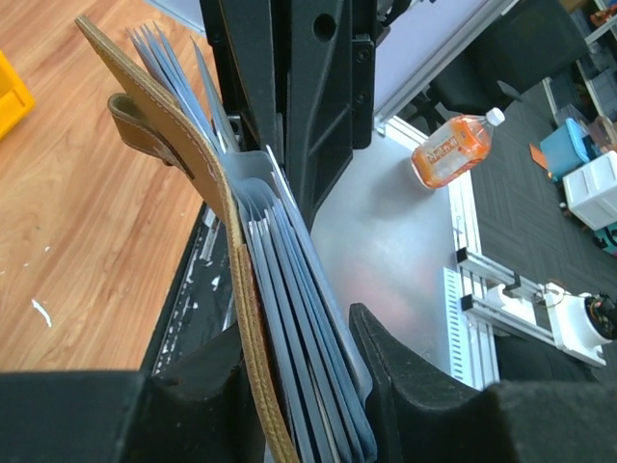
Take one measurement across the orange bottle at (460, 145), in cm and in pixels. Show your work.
True size ≈ 10.2 cm
Opposite edges: (445, 123), (474, 165)
Size in pixels = sqrt((474 - 445)^2 + (165 - 123)^2) = 51 px
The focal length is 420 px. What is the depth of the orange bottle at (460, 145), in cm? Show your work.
Depth = focal length * true size / size in pixels = 420 * 10.2 / 51 = 84.0 cm
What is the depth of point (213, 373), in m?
0.071
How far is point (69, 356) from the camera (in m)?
0.415
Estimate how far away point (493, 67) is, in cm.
223.8
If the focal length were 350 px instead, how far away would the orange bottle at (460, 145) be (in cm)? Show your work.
Depth = focal length * true size / size in pixels = 350 * 10.2 / 51 = 70.0 cm
